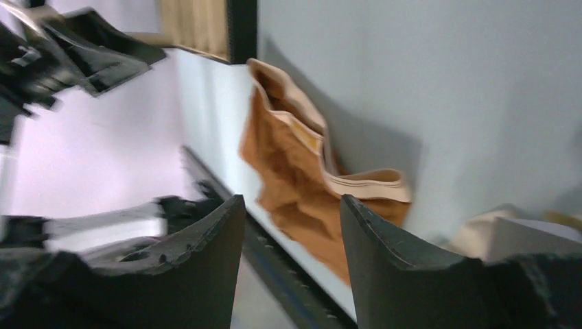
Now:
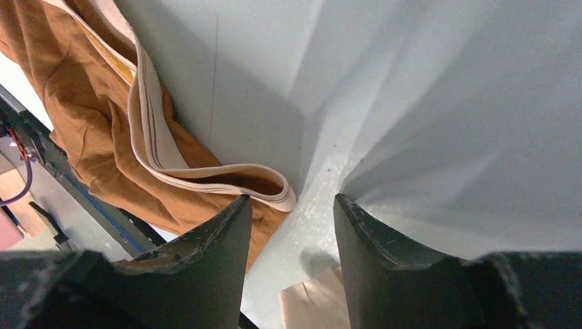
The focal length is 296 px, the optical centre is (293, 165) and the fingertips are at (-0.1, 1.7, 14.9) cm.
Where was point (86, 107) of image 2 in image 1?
[284, 173]
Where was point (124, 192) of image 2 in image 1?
[300, 223]
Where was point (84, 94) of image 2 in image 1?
[284, 167]
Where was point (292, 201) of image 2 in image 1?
[409, 193]
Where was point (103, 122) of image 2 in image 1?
[292, 181]
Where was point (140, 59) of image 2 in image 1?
[325, 130]
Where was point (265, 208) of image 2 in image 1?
[393, 203]
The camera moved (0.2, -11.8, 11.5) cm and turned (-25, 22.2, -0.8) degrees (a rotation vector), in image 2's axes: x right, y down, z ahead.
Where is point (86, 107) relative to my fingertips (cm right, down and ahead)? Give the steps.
Match in image 1: (284, 173)
Lens distortion: small
Corrected for the turn = (284, 173) rotated by (25, -22.2, 0.8) degrees = (153, 27)
Parallax in y = 27 − 107 = -80 px
Pixels from centre = 27 − 165 = -138 px
Depth = (focal length × move down − pixels from centre × move ahead) ÷ parallax = (296 × (-11.8) − (-138) × 11.5) ÷ (-80) = (-3492.8 − (-1587)) ÷ (-80) = -1905.8 ÷ (-80) = 23.8 cm
Right of the camera ≈ -16.8 cm
Down from the camera ≈ -4.8 cm
From the fingertips = (right, down, depth) − fingertips = (-16.8, -4.8, 23.8) − (-0.1, 1.7, 14.9) = (-16.7, -6.5, 8.9) cm
Between the fingers? no
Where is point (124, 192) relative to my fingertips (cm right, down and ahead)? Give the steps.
Match in image 1: (300, 223)
Lens distortion: small
Corrected for the turn = (300, 223) rotated by (25, -22.2, 0.8) degrees = (178, 89)
Parallax in y = 89 − 192 = -103 px
Pixels from centre = 89 − 165 = -76 px
Depth = (focal length × move down − pixels from centre × move ahead) ÷ parallax = (296 × (-11.8) − (-76) × 11.5) ÷ (-103) = (-3492.8 − (-874)) ÷ (-103) = -2618.8 ÷ (-103) = 25.4 cm
Right of the camera = (x − centre x) × depth ÷ focal length = (124 − 293) × 25.4 ÷ 296 = -14.5 cm
Down from the camera = (y − centre y) × depth ÷ focal length = (192 − 165) × 25.4 ÷ 296 = 2.3 cm
From the fingertips = (right, down, depth) − fingertips = (-14.5, 2.3, 25.4) − (-0.1, 1.7, 14.9) = (-14.4, 0.6, 10.5) cm
Between the fingers? no
